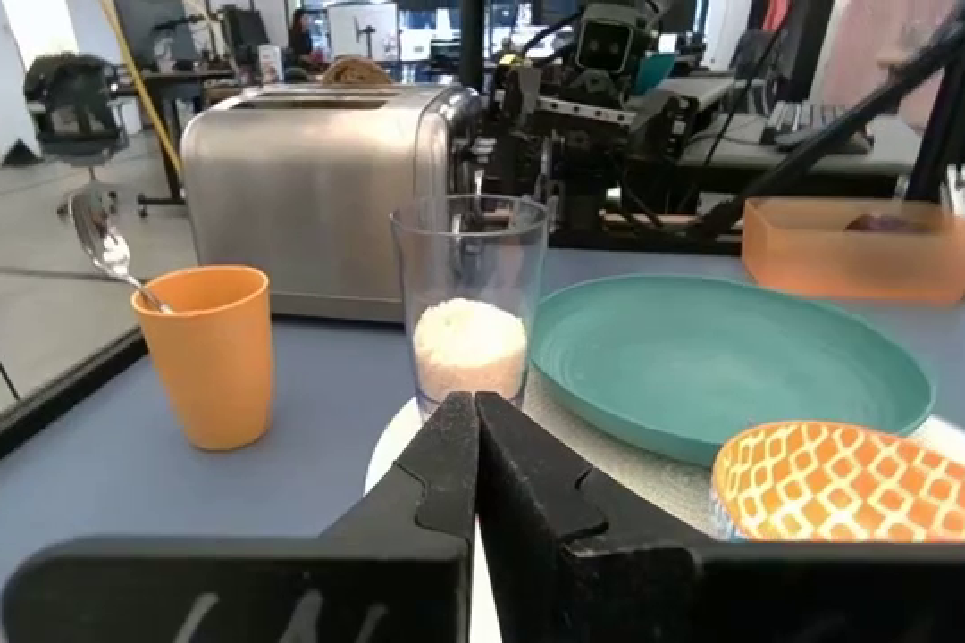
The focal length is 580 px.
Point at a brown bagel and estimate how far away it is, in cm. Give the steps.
Location: (358, 72)
Edge pixels: (328, 69), (385, 71)
Span in the image = sqrt((385 - 328)**2 + (71 - 69)**2) = 57 px
Actual span ~ 6.3 cm
Depth = focal length * actual span / span in the image = 580 * 6.3 / 57 = 64.1 cm
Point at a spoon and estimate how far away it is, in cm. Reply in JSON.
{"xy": [100, 242], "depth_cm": 33.7}
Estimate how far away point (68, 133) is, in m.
4.282
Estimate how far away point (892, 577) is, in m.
0.035
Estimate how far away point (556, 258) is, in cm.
71.0
